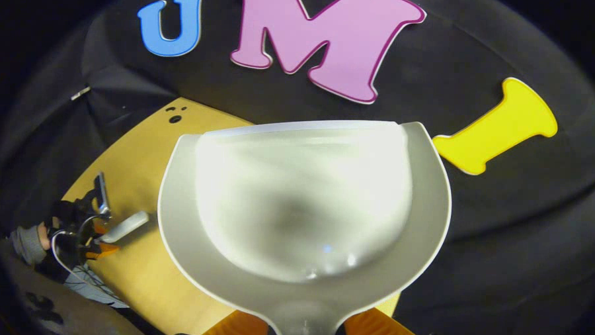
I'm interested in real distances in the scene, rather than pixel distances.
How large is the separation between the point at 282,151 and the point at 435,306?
2.431 ft

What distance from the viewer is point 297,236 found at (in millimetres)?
151

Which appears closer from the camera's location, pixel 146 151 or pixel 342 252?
pixel 342 252

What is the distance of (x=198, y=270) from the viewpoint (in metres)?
0.107

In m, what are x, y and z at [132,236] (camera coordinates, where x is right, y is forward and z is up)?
(-0.442, 0.405, -0.178)

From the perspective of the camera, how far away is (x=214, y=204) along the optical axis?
163 mm

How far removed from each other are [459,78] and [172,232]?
450 millimetres

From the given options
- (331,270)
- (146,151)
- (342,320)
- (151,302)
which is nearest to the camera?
(342,320)

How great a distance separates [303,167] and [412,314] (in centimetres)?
73.2

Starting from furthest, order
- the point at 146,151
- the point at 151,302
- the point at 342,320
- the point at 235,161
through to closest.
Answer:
the point at 146,151
the point at 151,302
the point at 235,161
the point at 342,320

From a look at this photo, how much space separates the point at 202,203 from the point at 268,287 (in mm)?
93

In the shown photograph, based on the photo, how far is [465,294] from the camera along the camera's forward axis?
39.1 cm

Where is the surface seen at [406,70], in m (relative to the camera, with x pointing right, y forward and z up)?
(0.187, 0.307, 0.207)

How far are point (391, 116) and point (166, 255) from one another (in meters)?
0.626

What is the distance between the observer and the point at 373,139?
16.9cm

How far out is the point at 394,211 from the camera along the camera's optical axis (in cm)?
14.9

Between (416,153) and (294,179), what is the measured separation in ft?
0.345

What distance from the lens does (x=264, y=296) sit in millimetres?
107

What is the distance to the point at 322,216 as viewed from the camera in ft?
0.515

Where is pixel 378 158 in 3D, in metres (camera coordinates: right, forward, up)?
(0.067, 0.167, 0.010)

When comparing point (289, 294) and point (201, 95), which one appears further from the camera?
point (201, 95)

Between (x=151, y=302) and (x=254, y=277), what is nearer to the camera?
(x=254, y=277)

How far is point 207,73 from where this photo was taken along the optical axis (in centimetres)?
53.0
